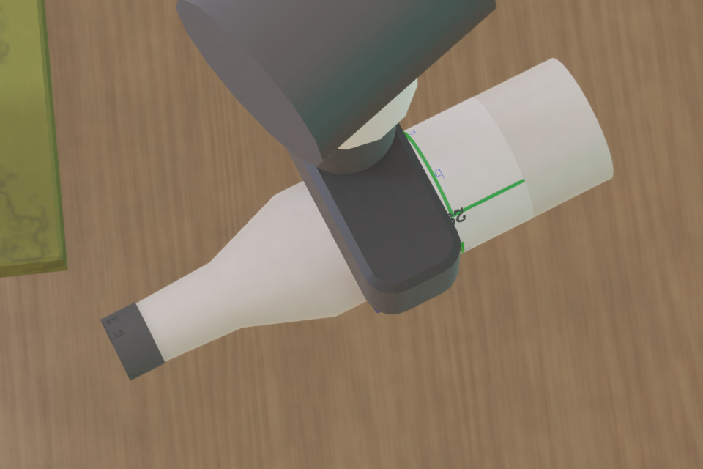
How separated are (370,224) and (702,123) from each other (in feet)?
4.503

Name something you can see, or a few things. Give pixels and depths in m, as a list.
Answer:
- bottle [298,259]: 1.058 m

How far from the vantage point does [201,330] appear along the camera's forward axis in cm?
106.8

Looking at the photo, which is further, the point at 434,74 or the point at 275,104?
the point at 434,74

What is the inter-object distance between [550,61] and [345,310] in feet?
0.470

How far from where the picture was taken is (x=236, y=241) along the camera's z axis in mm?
1074

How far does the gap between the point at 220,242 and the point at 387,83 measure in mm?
1443

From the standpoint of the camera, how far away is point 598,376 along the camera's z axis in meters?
2.198

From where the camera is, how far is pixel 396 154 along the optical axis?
3.061ft

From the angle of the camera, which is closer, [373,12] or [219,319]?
[373,12]

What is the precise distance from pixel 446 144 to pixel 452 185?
19 mm

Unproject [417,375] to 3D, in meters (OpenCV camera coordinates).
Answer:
(0.058, 0.126, 2.198)

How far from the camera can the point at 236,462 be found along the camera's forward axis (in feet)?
7.144

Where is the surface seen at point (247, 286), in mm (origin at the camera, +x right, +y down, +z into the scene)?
(-45, 22, 1064)

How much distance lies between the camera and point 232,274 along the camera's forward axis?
1.066m

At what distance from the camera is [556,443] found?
218.3 cm

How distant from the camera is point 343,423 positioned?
2186 millimetres
